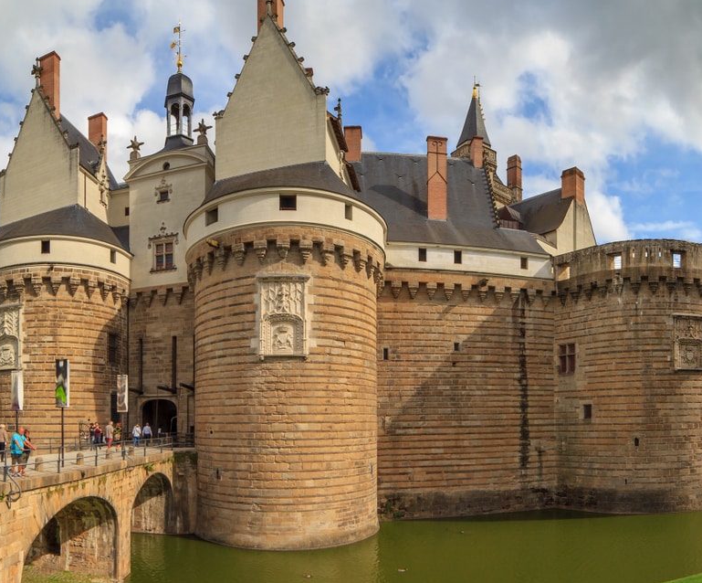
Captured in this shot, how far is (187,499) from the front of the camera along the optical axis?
2495 cm

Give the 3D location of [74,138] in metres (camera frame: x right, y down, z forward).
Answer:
(-15.40, -8.50, 33.74)

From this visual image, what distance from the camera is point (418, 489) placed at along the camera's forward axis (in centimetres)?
2866

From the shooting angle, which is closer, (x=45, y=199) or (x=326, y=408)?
(x=326, y=408)

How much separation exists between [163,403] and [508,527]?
18845 millimetres

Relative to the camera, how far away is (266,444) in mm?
22770

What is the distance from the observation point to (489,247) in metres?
31.9

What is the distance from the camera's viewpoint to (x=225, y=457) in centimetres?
2352

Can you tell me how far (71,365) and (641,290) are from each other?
28076mm

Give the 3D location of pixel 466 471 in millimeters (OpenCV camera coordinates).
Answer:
(5602, 8758, 29533)

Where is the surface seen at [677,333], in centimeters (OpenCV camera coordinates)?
(1604, 206, 3046)

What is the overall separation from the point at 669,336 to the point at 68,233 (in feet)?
98.4

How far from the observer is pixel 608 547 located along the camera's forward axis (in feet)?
76.6

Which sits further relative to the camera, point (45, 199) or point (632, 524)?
point (45, 199)

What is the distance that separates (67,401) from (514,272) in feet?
74.3

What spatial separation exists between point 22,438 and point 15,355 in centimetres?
1382

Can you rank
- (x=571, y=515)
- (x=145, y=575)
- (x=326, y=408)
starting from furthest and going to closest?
(x=571, y=515) → (x=326, y=408) → (x=145, y=575)

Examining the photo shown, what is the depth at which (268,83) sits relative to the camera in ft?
89.4

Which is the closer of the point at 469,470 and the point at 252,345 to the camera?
the point at 252,345

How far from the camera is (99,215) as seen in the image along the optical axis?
110ft

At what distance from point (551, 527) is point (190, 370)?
1863 cm

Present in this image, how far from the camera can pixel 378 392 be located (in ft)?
95.5

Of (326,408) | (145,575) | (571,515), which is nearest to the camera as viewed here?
(145,575)
